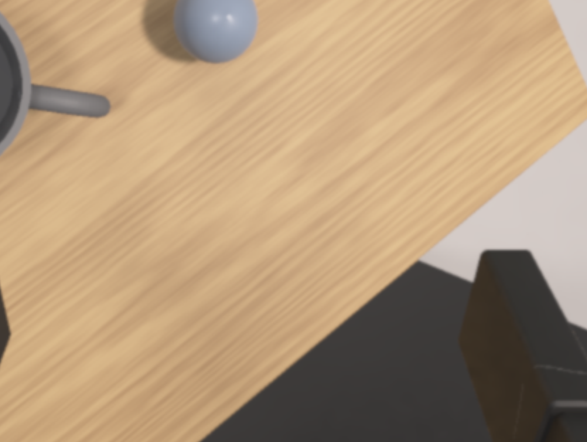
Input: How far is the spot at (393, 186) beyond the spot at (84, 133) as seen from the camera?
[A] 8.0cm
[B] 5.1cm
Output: A
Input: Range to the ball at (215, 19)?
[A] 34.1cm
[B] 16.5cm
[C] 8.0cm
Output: A
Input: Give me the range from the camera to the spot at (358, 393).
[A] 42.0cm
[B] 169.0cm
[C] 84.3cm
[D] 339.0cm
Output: C
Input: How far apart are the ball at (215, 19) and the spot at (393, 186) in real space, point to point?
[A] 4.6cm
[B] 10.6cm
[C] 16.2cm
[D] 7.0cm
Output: C
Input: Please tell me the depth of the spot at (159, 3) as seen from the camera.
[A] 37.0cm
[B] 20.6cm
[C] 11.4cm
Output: A
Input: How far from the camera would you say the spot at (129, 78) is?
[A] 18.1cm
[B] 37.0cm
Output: B
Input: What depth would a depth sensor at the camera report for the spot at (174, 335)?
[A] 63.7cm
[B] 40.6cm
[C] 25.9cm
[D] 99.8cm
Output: B
